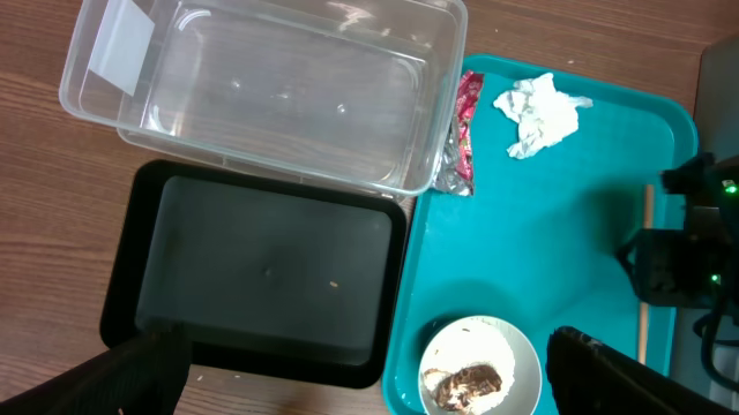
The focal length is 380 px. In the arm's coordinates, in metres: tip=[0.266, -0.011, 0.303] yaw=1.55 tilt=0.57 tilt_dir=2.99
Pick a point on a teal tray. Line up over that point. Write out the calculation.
Teal tray: at (512, 261)
Where the gripper would land: (345, 270)
Gap right in the picture ≈ 0.185 m
Gap up in the picture ≈ 0.010 m
Picture right, in the arm's axes = (cos(yaw), sin(yaw)) = (cos(1.55), sin(1.55)) = (0.021, 1.000)
Picture up, in the arm's axes = (-sin(yaw), cos(yaw)) = (-1.000, 0.021)
Move = gap right · picture right + gap up · picture up = 0.185 · (0.021, 1.000) + 0.010 · (-1.000, 0.021) = (-0.006, 0.185) m
Goal = tip + move = (0.266, -0.011) + (-0.006, 0.185) = (0.260, 0.174) m
Length of the move = √((-0.006)² + 0.185²) = 0.185 m
Already lined up (within 0.02 m)? 0.185 ≥ 0.02, so no
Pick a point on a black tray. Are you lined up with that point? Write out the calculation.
Black tray: at (260, 258)
Where the gripper would land: (345, 270)
Gap right in the picture ≈ -0.089 m
Gap up in the picture ≈ 0.011 m
Picture right, in the arm's axes = (cos(yaw), sin(yaw)) = (cos(1.55), sin(1.55)) = (0.021, 1.000)
Picture up, in the arm's axes = (-sin(yaw), cos(yaw)) = (-1.000, 0.021)
Move = gap right · picture right + gap up · picture up = -0.089 · (0.021, 1.000) + 0.011 · (-1.000, 0.021) = (-0.013, -0.089) m
Goal = tip + move = (0.266, -0.011) + (-0.013, -0.089) = (0.253, -0.100) m
Length of the move = √((-0.013)² + (-0.089)²) = 0.090 m
Lined up (within 0.02 m)? 0.090 ≥ 0.02, so no
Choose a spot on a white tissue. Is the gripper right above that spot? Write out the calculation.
White tissue: at (539, 107)
Where the gripper would land: (345, 270)
Gap right in the picture ≈ 0.205 m
Gap up in the picture ≈ 0.175 m
Picture right, in the arm's axes = (cos(yaw), sin(yaw)) = (cos(1.55), sin(1.55)) = (0.021, 1.000)
Picture up, in the arm's axes = (-sin(yaw), cos(yaw)) = (-1.000, 0.021)
Move = gap right · picture right + gap up · picture up = 0.205 · (0.021, 1.000) + 0.175 · (-1.000, 0.021) = (-0.171, 0.209) m
Goal = tip + move = (0.266, -0.011) + (-0.171, 0.209) = (0.095, 0.198) m
Length of the move = √((-0.171)² + 0.209²) = 0.270 m
Lined up (within 0.02 m)? 0.270 ≥ 0.02, so no
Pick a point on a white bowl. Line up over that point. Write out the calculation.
White bowl: at (529, 384)
Where the gripper would land: (345, 270)
Gap right in the picture ≈ 0.185 m
Gap up in the picture ≈ -0.112 m
Picture right, in the arm's axes = (cos(yaw), sin(yaw)) = (cos(1.55), sin(1.55)) = (0.021, 1.000)
Picture up, in the arm's axes = (-sin(yaw), cos(yaw)) = (-1.000, 0.021)
Move = gap right · picture right + gap up · picture up = 0.185 · (0.021, 1.000) + (-0.112) · (-1.000, 0.021) = (0.116, 0.183) m
Goal = tip + move = (0.266, -0.011) + (0.116, 0.183) = (0.382, 0.172) m
Length of the move = √(0.116² + 0.183²) = 0.217 m
Already lined up (within 0.02 m)? 0.217 ≥ 0.02, so no
